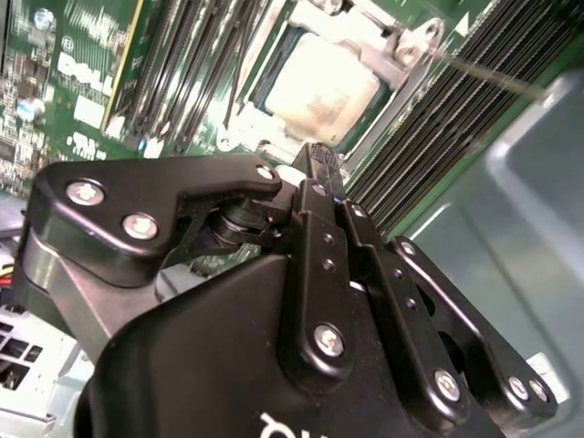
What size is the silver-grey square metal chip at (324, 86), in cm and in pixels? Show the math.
Real span ~ 4.0 cm
Endpoints: (296, 129), (346, 54)
Apparent span = sqrt((346 - 296)**2 + (129 - 54)**2) = 90 px
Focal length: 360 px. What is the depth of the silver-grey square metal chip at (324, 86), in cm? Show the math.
Depth = focal length * real span / apparent span = 360 * 4.0 / 90 = 16.0 cm
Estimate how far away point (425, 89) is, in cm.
17.1
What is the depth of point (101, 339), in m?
0.065
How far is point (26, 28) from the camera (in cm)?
15.9
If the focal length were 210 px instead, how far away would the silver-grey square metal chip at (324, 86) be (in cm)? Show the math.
Depth = focal length * real span / apparent span = 210 * 4.0 / 90 = 9.3 cm
